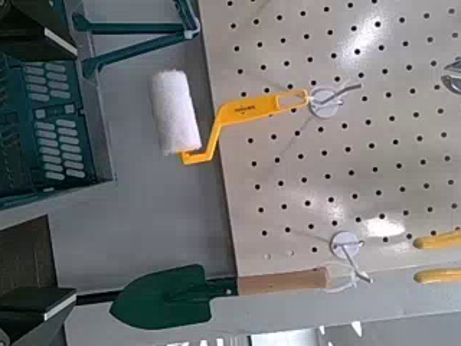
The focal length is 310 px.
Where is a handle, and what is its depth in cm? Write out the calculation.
Pixel: (311, 278)
Edge pixels: (238, 286), (329, 277)
Size in the image = √((329 - 238)² + (286 - 277)²) = 91 px
True size ≈ 8.8 cm
Distance from the camera = focal length · true size / size in the image = 310 · 8.8 / 91 = 30.0 cm
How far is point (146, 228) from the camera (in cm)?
42.9
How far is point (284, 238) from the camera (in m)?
0.386
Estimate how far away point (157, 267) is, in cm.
42.9
